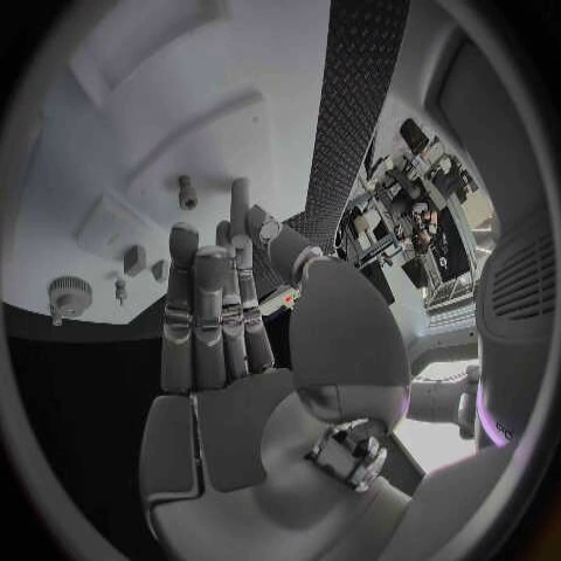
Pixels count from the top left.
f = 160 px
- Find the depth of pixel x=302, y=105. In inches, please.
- 3.7 in
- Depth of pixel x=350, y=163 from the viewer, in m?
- 0.187 m
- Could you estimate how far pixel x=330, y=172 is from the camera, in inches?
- 7.5 in
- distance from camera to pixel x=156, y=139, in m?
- 0.065 m
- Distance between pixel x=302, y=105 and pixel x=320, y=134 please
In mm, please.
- 49 mm
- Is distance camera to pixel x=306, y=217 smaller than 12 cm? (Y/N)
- N
